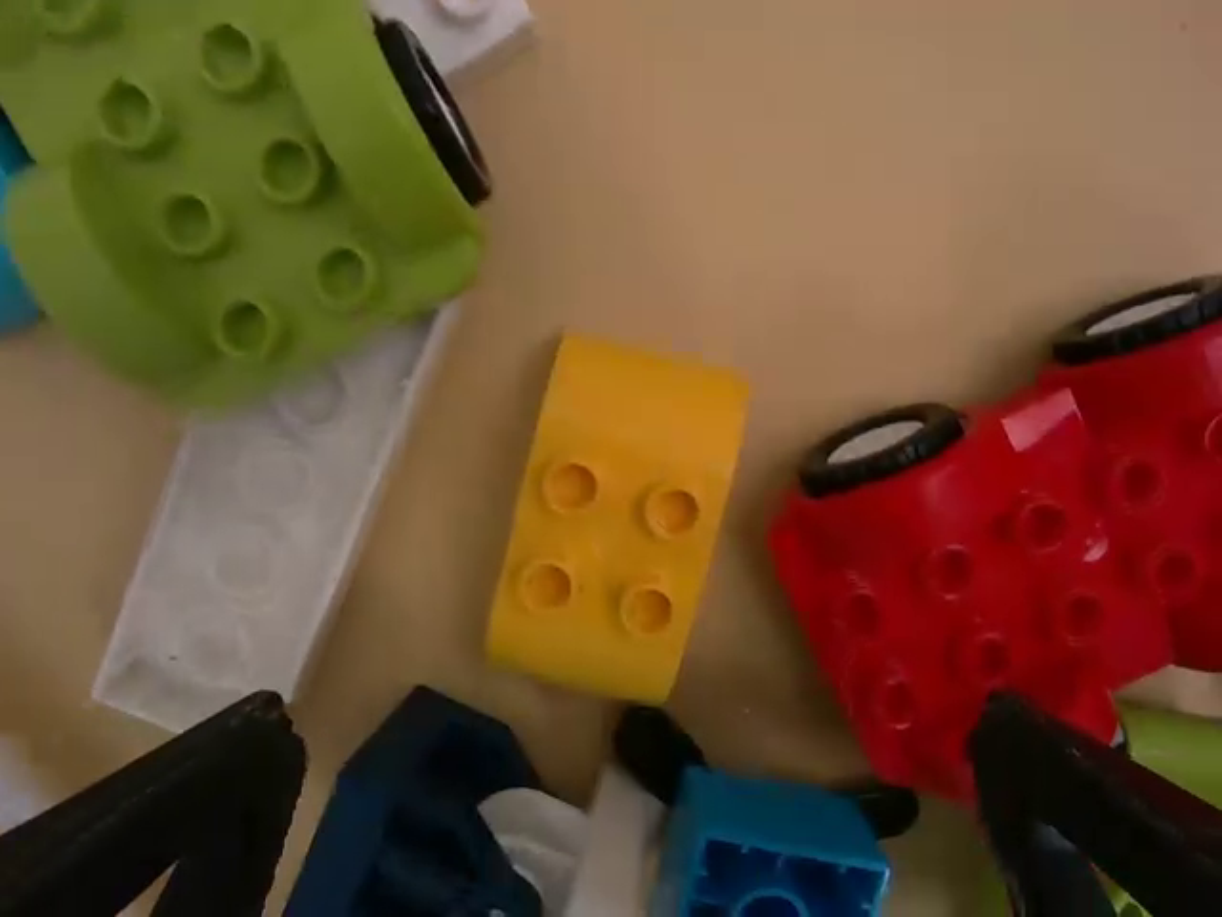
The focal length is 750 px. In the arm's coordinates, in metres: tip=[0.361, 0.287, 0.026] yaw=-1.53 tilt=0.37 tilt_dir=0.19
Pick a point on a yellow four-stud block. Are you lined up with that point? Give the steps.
Yellow four-stud block: pixel (621, 518)
Going straight down, the gripper lands at: (640, 661)
Error right in the image ≈ -0.003 m
Error up in the image ≈ 0.024 m
Image right, in the arm's axes = (cos(yaw), sin(yaw)) = (cos(-1.53), sin(-1.53)) = (0.041, -0.999)
Image up, in the arm's axes = (-sin(yaw), cos(yaw)) = (0.999, 0.041)
Move = error right × image right + error up × image up = -0.003 × (0.041, -0.999) + 0.024 × (0.999, 0.041) = (0.024, 0.004) m
New position = tip + move = (0.361, 0.287) + (0.024, 0.004) = (0.385, 0.291) m
Distance to move = √(0.024² + 0.004²) = 0.024 m
Lined up (within 0.02 m)? 0.024 ≥ 0.02, so no
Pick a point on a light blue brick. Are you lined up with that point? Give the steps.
Light blue brick: pixel (774, 849)
Going straight down, the gripper lands at: (640, 661)
Error right in the image ≈ 0.021 m
Error up in the image ≈ -0.026 m
Image right, in the arm's axes = (cos(yaw), sin(yaw)) = (cos(-1.53), sin(-1.53)) = (0.041, -0.999)
Image up, in the arm's axes = (-sin(yaw), cos(yaw)) = (0.999, 0.041)
Move = error right × image right + error up × image up = 0.021 × (0.041, -0.999) + (-0.026) × (0.999, 0.041) = (-0.025, -0.022) m
New position = tip + move = (0.361, 0.287) + (-0.025, -0.022) = (0.336, 0.265) m
Distance to move = √((-0.025)² + (-0.022)²) = 0.033 m
Lined up (within 0.02 m)? 0.033 ≥ 0.02, so no
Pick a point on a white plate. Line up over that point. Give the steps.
White plate: pixel (270, 518)
Going straight down, the gripper lands at: (640, 661)
Error right in the image ≈ -0.063 m
Error up in the image ≈ 0.023 m
Image right, in the arm's axes = (cos(yaw), sin(yaw)) = (cos(-1.53), sin(-1.53)) = (0.041, -0.999)
Image up, in the arm's axes = (-sin(yaw), cos(yaw)) = (0.999, 0.041)
Move = error right × image right + error up × image up = -0.063 × (0.041, -0.999) + 0.023 × (0.999, 0.041) = (0.020, 0.064) m
New position = tip + move = (0.361, 0.287) + (0.020, 0.064) = (0.381, 0.351) m
Distance to move = √(0.020² + 0.064²) = 0.067 m
Lined up before the move (within 0.02 m)? 0.067 ≥ 0.02, so no
